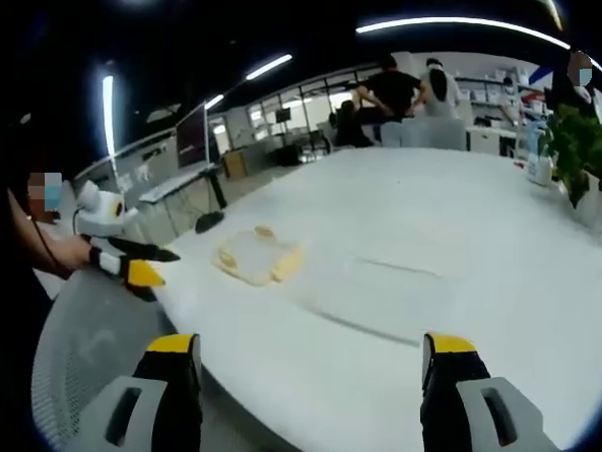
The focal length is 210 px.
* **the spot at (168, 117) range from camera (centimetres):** 442
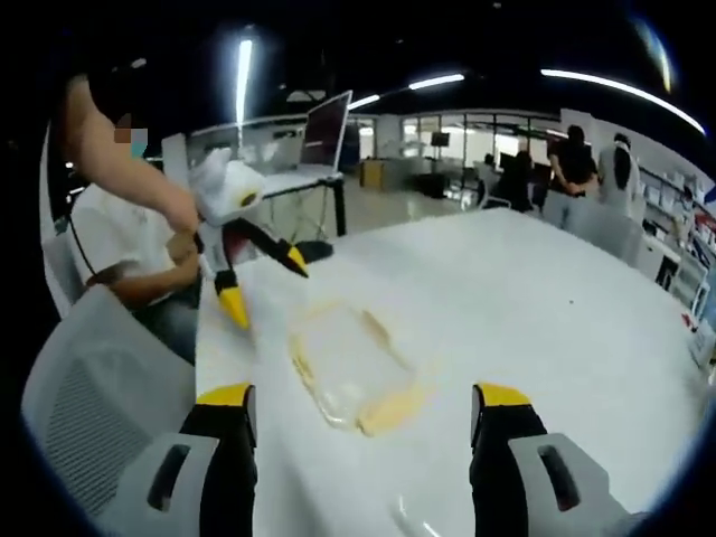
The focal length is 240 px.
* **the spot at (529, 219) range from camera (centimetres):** 83
